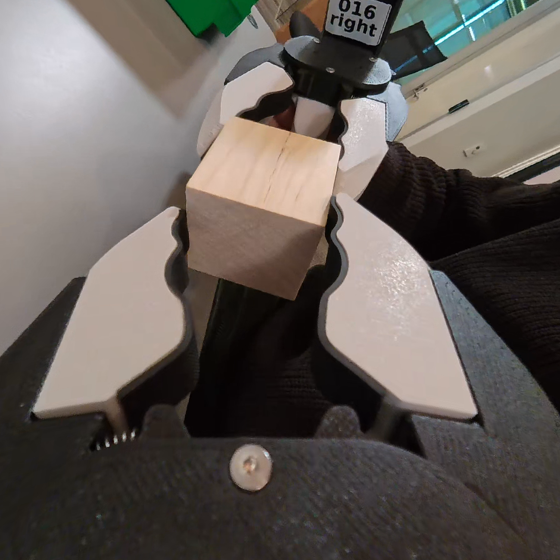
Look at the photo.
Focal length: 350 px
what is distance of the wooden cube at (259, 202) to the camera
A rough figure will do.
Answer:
12 cm
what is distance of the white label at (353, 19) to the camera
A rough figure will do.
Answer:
21 cm
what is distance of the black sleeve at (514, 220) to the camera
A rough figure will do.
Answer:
37 cm
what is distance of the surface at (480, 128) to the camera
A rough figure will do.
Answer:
269 cm
